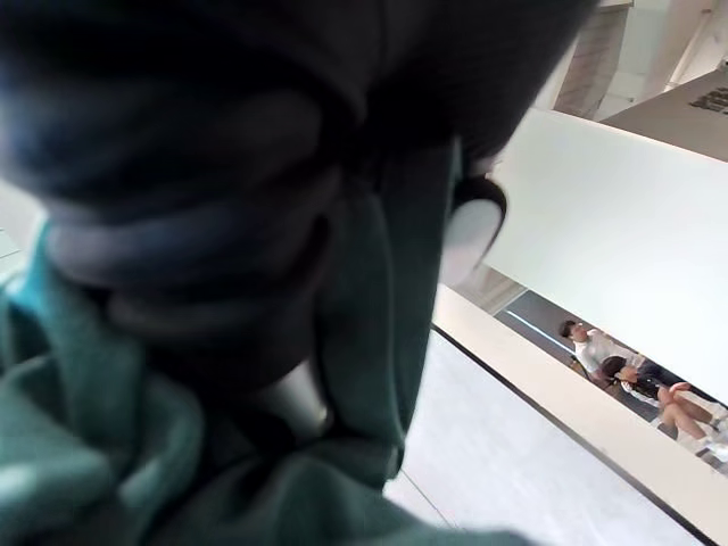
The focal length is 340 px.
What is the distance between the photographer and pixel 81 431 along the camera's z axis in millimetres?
56

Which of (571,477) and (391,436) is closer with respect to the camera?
(391,436)

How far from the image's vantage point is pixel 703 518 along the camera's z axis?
389mm

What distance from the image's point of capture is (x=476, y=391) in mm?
626

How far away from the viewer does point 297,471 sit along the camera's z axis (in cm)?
7.4

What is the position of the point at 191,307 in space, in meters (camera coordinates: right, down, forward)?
(-0.028, 0.003, 0.059)

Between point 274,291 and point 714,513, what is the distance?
615 millimetres

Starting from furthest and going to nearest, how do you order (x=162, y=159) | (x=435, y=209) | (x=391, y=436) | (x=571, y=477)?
(x=571, y=477) → (x=391, y=436) → (x=435, y=209) → (x=162, y=159)

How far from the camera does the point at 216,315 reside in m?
0.061

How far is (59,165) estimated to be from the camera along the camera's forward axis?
45mm

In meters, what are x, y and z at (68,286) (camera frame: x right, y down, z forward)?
(-0.048, 0.000, 0.057)

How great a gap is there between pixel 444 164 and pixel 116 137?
0.053 metres

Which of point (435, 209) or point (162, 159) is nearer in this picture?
point (162, 159)

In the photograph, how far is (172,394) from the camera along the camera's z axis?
6.1 centimetres

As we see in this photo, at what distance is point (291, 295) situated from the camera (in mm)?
65

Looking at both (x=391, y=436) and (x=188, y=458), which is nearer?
(x=188, y=458)

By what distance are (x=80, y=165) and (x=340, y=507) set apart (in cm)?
7.8

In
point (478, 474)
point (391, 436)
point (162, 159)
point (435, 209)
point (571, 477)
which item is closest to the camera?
point (162, 159)

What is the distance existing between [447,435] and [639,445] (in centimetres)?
31.0

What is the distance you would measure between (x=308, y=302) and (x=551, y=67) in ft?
0.216

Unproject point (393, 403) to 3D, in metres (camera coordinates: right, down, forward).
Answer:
(0.010, 0.030, 0.089)

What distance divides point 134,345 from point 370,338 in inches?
1.83

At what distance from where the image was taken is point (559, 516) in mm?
563
